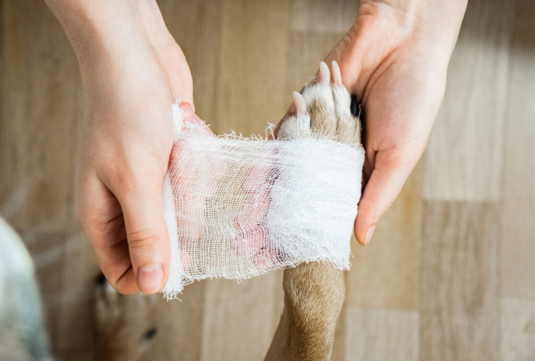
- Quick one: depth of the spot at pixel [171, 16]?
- 63.8 cm
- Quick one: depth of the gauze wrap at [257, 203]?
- 43.2 cm
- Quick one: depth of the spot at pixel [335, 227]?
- 42.6 cm
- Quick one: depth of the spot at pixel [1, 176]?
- 64.4 cm
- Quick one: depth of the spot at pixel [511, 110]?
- 61.2 cm
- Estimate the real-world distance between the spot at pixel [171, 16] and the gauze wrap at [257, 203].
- 27.9 cm
